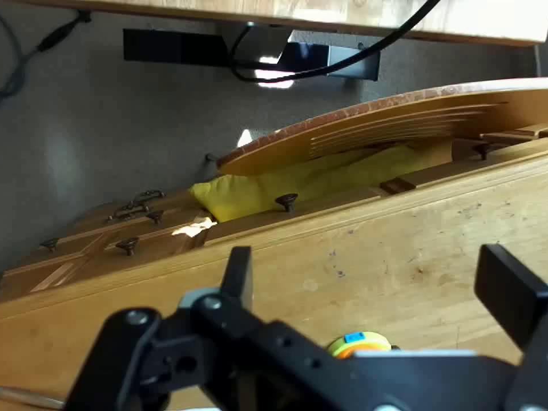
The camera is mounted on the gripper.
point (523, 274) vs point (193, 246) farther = point (193, 246)
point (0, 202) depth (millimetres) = 1192
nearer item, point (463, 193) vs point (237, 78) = point (463, 193)
